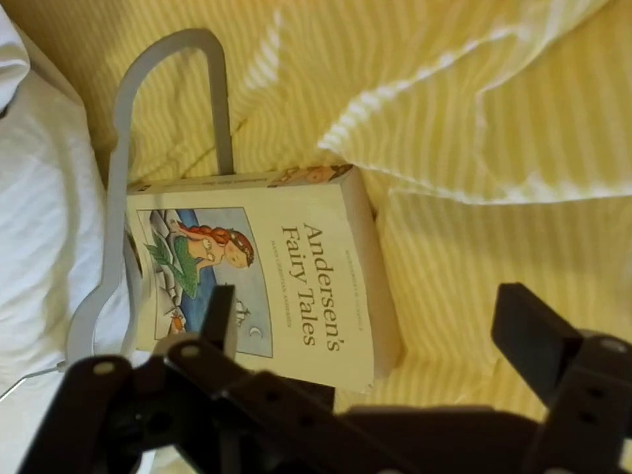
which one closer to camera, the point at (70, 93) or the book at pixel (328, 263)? the book at pixel (328, 263)
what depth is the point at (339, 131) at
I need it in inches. 9.1 inches
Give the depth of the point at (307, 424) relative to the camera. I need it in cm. 8.4 centimeters
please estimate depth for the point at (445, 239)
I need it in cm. 24.0 centimeters
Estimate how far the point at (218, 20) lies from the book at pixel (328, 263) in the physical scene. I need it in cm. 14.8 centimeters
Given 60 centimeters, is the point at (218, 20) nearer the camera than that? yes
